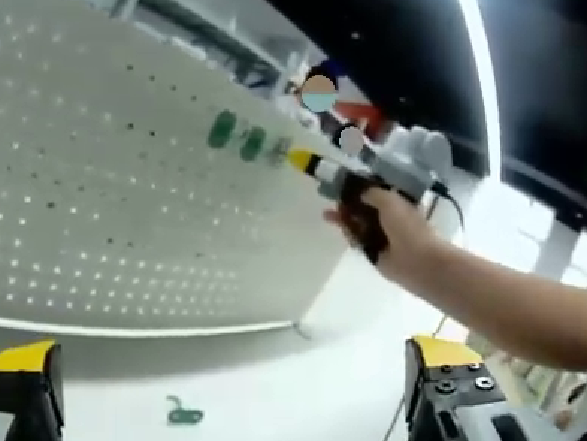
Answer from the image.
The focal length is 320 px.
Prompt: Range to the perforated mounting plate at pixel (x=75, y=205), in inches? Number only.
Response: 10.4

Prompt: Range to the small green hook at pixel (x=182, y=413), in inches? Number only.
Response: 12.0

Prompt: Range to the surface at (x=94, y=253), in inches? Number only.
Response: 11.9

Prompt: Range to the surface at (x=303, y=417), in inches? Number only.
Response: 16.8

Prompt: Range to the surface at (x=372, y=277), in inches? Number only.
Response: 63.1

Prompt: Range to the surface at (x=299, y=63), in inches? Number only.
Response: 110.4

